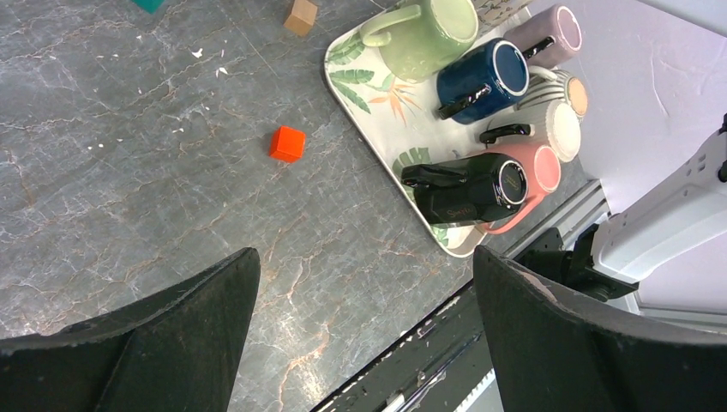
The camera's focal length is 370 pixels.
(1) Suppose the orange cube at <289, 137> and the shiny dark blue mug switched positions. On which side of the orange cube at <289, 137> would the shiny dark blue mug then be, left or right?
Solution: Left
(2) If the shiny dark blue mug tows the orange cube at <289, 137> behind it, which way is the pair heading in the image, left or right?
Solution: Right
